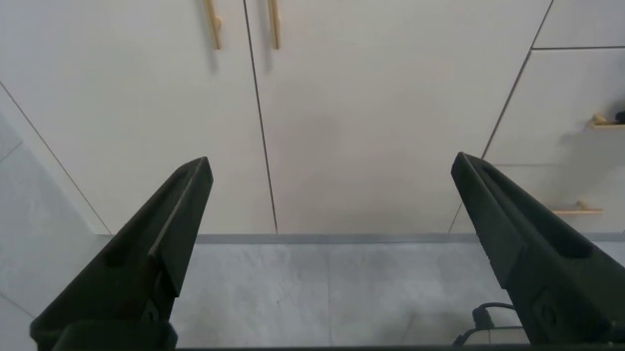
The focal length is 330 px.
[request] What's the camera's distance to pixel (x=348, y=194) in centimeters? Leave out the unit.
[reply] 66.1
[request] Could you check if the cupboard doors seen at (x=265, y=97) is closer to the camera than 30 cm? (Y/N)
[reply] N
[request] For this image, determine the depth of pixel (x=35, y=62). In centimeters, please. Leave out the unit.
[reply] 46.2
[request] Give me the direct distance from the cupboard doors seen at (x=265, y=97) to pixel (x=315, y=53). In centimeters, please. Leave out the unit.
[reply] 10.4
